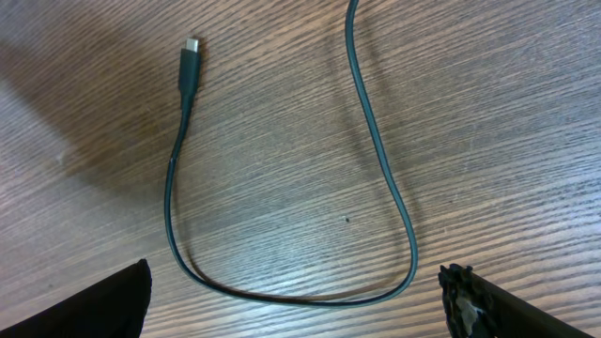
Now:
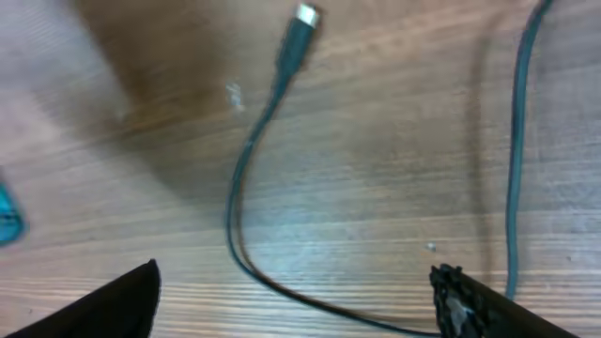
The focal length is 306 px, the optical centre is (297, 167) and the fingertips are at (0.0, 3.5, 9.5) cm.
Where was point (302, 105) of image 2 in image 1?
[208, 118]
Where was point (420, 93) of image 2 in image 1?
[295, 89]
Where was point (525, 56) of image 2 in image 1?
[351, 51]
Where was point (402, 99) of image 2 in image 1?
[284, 97]
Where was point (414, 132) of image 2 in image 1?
[301, 122]
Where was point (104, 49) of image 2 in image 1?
[36, 102]
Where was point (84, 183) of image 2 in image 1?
[37, 231]
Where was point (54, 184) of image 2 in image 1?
[10, 238]
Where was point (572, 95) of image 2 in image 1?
[403, 68]
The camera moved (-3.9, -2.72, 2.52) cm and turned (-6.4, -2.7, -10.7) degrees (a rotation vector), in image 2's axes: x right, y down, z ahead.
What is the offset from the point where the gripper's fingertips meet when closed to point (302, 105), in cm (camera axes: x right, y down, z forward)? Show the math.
In image 1: (208, 118)
Lens distortion: small
Corrected for the turn = (208, 118) rotated by (6.4, 2.7, 10.7) degrees = (235, 68)
Parallax in x = 235 - 302 = -67 px
Pixels from centre = 235 - 297 = -62 px
Depth = (focal length * move right - pixels from centre * move ahead) / parallax = (306 * (-3.9) - (-62) * 2.52) / (-67) = (-1193.4 - (-156.24)) / (-67) = -1037.16 / (-67) = 15.5 cm
Right of the camera = (x - centre x) * depth / focal length = (302 - 297) * 15.5 / 306 = 0.3 cm
Down from the camera = (y - centre y) * depth / focal length = (105 - 167) * 15.5 / 306 = -3.1 cm
From the fingertips = (right, down, depth) - fingertips = (0.3, -3.1, 15.5) - (0.0, 3.5, 9.5) = (0.3, -6.6, 6.0) cm
Between the fingers? no
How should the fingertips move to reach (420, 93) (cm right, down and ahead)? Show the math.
In image 1: (295, 89)
Lens distortion: small
Corrected for the turn = (295, 89) rotated by (6.4, 2.7, 10.7) degrees = (328, 54)
Parallax in x = 328 - 420 = -92 px
Pixels from centre = 328 - 297 = 31 px
Depth = (focal length * move right - pixels from centre * move ahead) / parallax = (306 * (-3.9) - 31 * 2.52) / (-92) = (-1193.4 - 78.12) / (-92) = -1271.52 / (-92) = 13.8 cm
Right of the camera = (x - centre x) * depth / focal length = (420 - 297) * 13.8 / 306 = 5.5 cm
Down from the camera = (y - centre y) * depth / focal length = (93 - 167) * 13.8 / 306 = -3.3 cm
From the fingertips = (right, down, depth) - fingertips = (5.5, -3.3, 13.8) - (0.0, 3.5, 9.5) = (5.5, -6.8, 4.3) cm
Between the fingers? no
